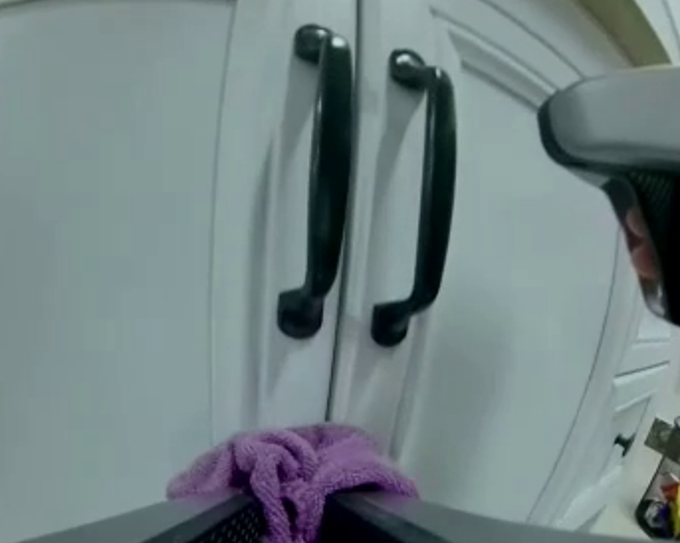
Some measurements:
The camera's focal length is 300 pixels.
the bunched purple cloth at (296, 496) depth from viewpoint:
59 mm.
